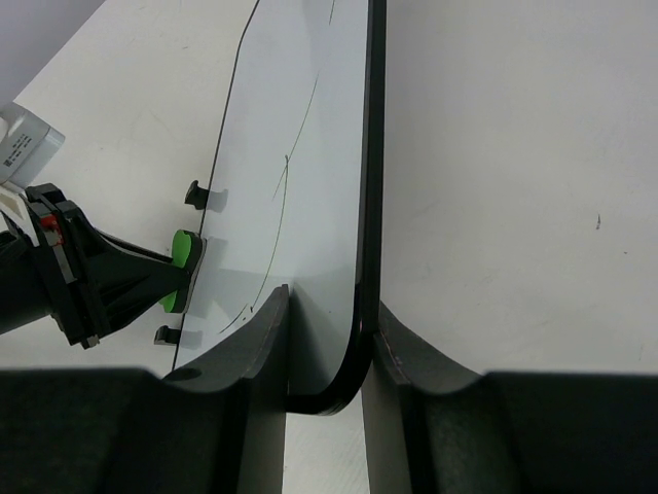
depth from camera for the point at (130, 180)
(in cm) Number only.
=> 48.2
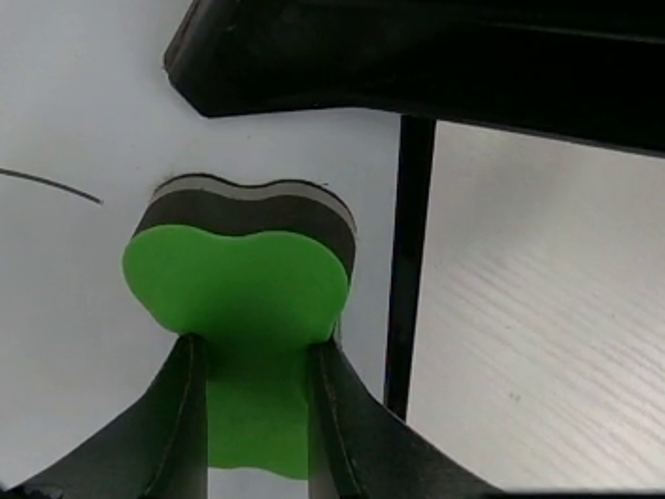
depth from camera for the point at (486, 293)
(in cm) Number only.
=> 29.9
